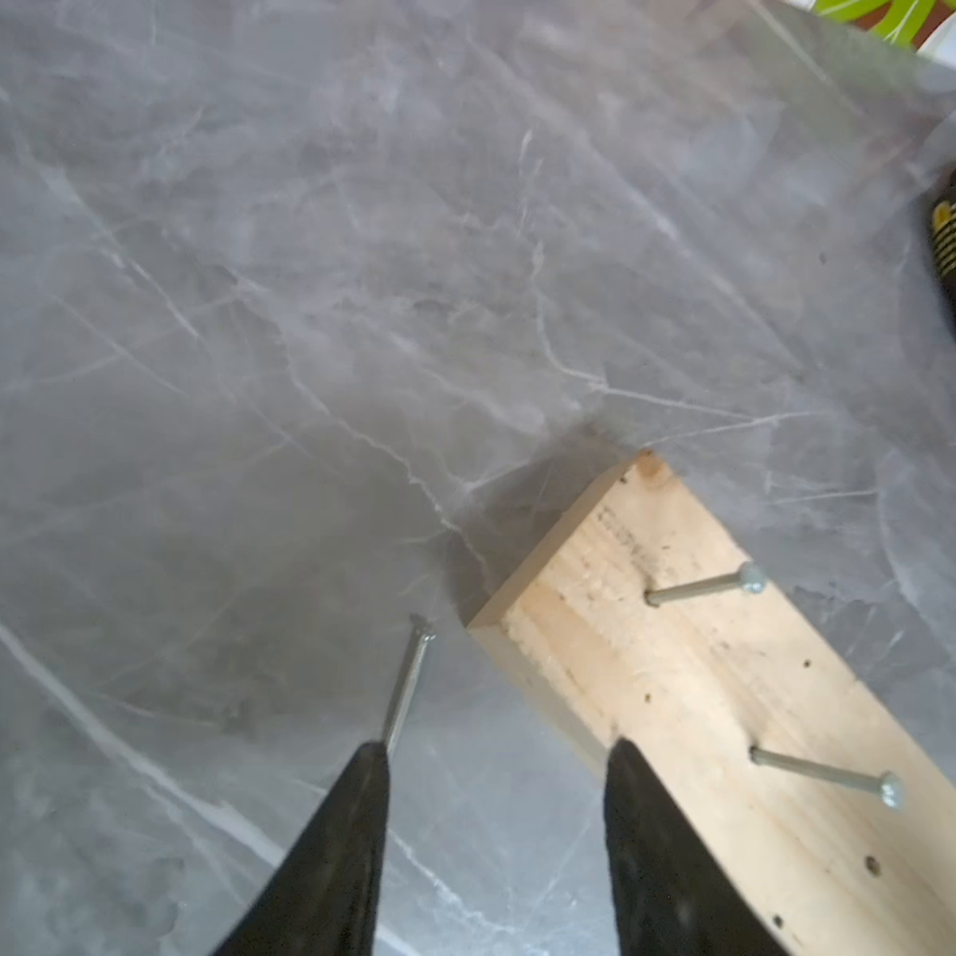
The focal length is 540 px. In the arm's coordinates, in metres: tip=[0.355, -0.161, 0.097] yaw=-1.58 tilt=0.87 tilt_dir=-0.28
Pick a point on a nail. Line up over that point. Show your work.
Nail: at (745, 579)
Spot straight below the gripper: (415, 737)
Gap right in the image ≈ 0.060 m
Gap up in the image ≈ 0.036 m
Image right, in the arm's axes = (cos(yaw), sin(yaw)) = (cos(-1.58), sin(-1.58)) = (-0.009, -1.000)
Image up, in the arm's axes = (-sin(yaw), cos(yaw)) = (1.000, -0.009)
Move = gap right × image right + gap up × image up = 0.060 × (-0.009, -1.000) + 0.036 × (1.000, -0.009) = (0.035, -0.060) m
Goal = tip + move = (0.355, -0.161) + (0.035, -0.060) = (0.390, -0.221) m
Length of the move = √(0.035² + (-0.060)²) = 0.069 m
Lined up already (within 0.02 m)? 0.069 ≥ 0.02, so no
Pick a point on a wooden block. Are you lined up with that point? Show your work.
Wooden block: at (707, 675)
Spot straight below the gripper: (415, 737)
Gap right in the image ≈ 0.082 m
Gap up in the image ≈ 0.017 m
Image right, in the arm's axes = (cos(yaw), sin(yaw)) = (cos(-1.58), sin(-1.58)) = (-0.009, -1.000)
Image up, in the arm's axes = (-sin(yaw), cos(yaw)) = (1.000, -0.009)
Move = gap right × image right + gap up × image up = 0.082 × (-0.009, -1.000) + 0.017 × (1.000, -0.009) = (0.016, -0.082) m
Goal = tip + move = (0.355, -0.161) + (0.016, -0.082) = (0.371, -0.243) m
Length of the move = √(0.016² + (-0.082)²) = 0.084 m
Lined up (within 0.02 m)? 0.084 ≥ 0.02, so no
